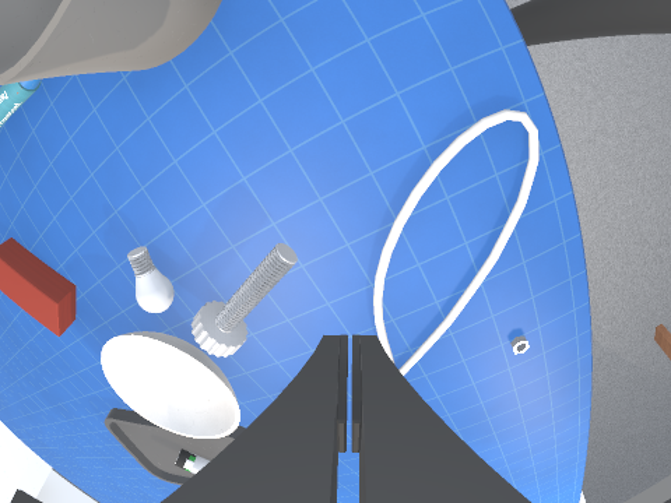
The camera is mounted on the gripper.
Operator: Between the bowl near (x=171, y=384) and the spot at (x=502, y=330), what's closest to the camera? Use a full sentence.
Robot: Of the bowl near (x=171, y=384) and the spot at (x=502, y=330), the camera is closer to the spot at (x=502, y=330).
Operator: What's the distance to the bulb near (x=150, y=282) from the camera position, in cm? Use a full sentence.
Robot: The camera sees the bulb near (x=150, y=282) at a depth of 15.8 cm.
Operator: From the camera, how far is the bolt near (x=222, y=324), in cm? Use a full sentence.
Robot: The bolt near (x=222, y=324) has a depth from the camera of 16.3 cm.
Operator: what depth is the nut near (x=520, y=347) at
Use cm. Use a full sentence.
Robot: In this image, the depth of the nut near (x=520, y=347) is roughly 18.1 cm.
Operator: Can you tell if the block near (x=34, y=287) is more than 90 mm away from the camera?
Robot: yes
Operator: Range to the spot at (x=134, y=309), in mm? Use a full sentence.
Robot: Looking through the camera, the spot at (x=134, y=309) is about 190 mm away.
